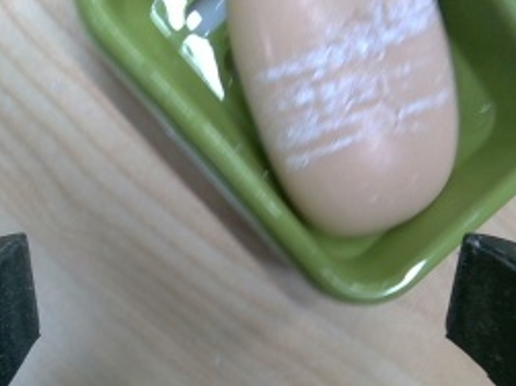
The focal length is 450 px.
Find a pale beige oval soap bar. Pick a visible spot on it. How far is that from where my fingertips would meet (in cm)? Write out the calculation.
Where the fingertips would meet: at (252, 263), depth ≈ 11.2 cm
Pale beige oval soap bar: at (344, 58), depth ≈ 12.0 cm
Forward = object depth - fingertip depth = 12.0 - 11.2 = 0.8 cm
Right of the fingertips ≈ 2.5 cm
Down from the fingertips ≈ -5.5 cm
Total distance = √(forward² + right² + down²) = √(0.8² + 2.5² + (-5.5)²) = 6.1 cm
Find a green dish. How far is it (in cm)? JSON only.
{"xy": [360, 257], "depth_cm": 14.0}
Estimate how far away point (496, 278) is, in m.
0.08
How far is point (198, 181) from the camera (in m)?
0.15
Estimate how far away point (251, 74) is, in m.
0.12
